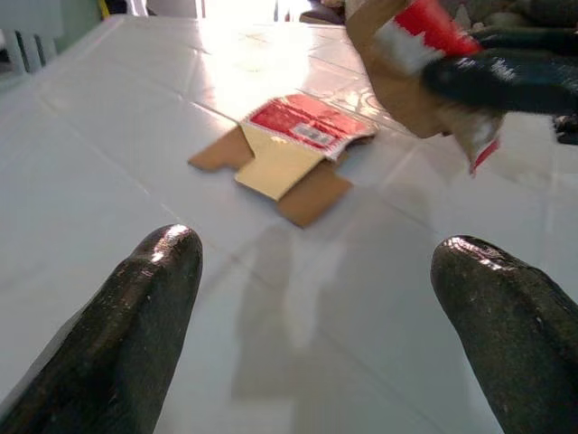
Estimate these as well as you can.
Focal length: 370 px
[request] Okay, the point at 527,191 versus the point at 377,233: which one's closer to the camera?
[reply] point at 377,233
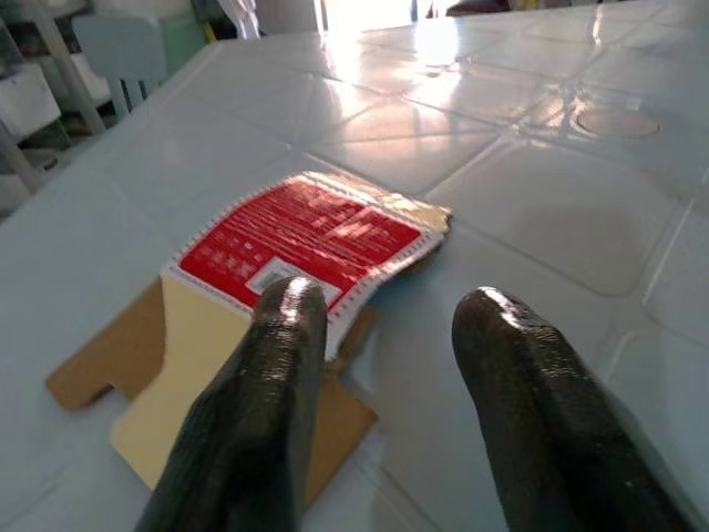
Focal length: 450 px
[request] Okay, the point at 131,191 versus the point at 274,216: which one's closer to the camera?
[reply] point at 274,216
